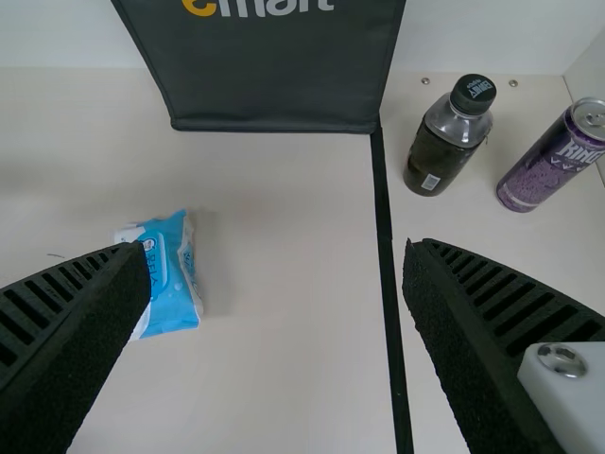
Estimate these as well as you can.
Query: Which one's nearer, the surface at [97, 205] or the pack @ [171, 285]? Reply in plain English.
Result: Should be the pack @ [171, 285].
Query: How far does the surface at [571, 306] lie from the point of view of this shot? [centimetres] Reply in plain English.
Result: Roughly 7.5 centimetres.
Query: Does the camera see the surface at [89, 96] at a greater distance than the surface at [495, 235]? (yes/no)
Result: Yes
